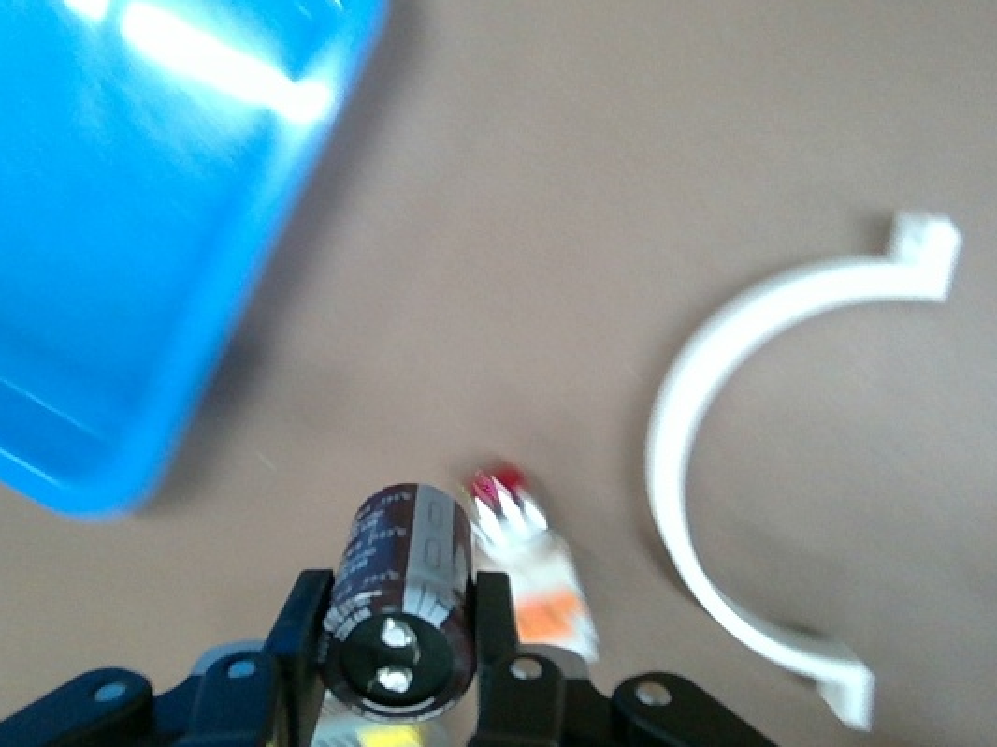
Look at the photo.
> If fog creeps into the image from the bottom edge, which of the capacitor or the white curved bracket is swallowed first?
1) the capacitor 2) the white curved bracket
1
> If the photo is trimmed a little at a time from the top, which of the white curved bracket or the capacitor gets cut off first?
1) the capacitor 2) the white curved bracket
2
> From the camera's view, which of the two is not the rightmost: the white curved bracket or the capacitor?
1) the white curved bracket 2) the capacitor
2
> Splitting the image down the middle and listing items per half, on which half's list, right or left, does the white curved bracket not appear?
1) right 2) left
2
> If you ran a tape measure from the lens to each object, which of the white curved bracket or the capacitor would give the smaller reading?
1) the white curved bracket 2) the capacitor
2
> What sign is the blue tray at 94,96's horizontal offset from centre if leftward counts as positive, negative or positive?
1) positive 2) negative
1
